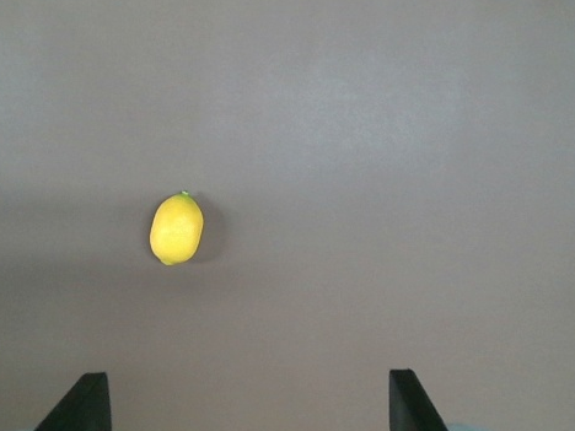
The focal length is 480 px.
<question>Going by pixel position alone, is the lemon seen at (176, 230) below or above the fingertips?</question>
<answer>Above</answer>
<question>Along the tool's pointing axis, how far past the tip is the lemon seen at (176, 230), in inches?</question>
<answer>Around 15.9 in</answer>
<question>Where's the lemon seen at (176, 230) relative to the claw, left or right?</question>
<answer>Left</answer>
